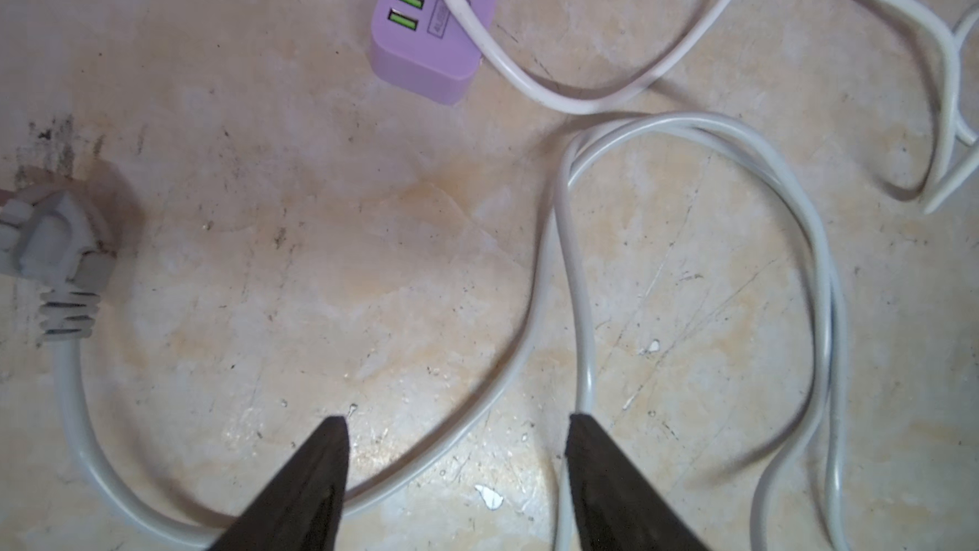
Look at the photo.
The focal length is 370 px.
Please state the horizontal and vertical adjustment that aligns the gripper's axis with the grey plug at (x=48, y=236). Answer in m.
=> left by 0.155 m and up by 0.021 m
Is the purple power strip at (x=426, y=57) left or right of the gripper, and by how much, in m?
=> left by 0.013 m
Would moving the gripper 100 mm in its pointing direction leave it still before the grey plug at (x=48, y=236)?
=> no
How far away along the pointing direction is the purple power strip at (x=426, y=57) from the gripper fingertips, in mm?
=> 113 mm
